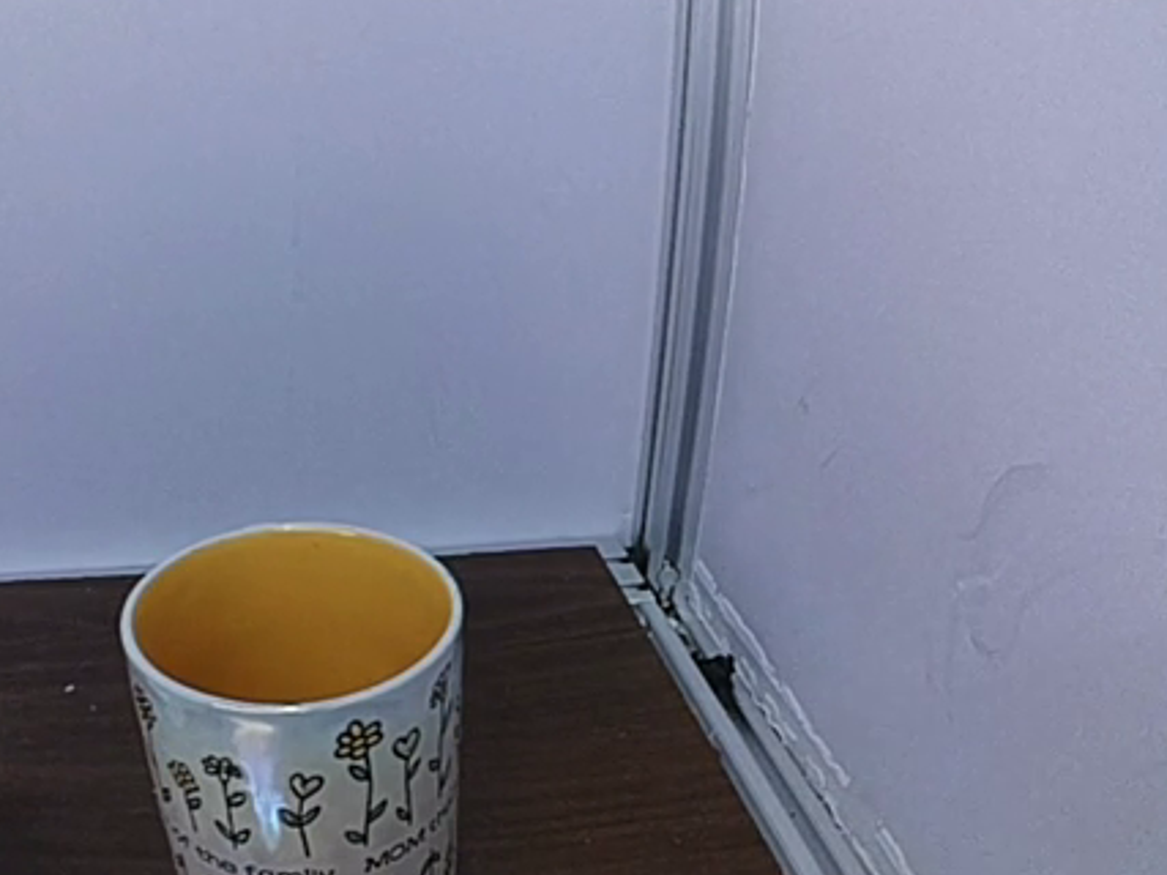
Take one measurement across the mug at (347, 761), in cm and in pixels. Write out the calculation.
True size ~ 7.9 cm
Opposite edges: (151, 761), (457, 761)
Size in pixels = 457 - 151 = 306 px
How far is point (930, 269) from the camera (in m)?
0.304
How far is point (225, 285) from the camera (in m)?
0.440
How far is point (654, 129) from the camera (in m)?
0.441
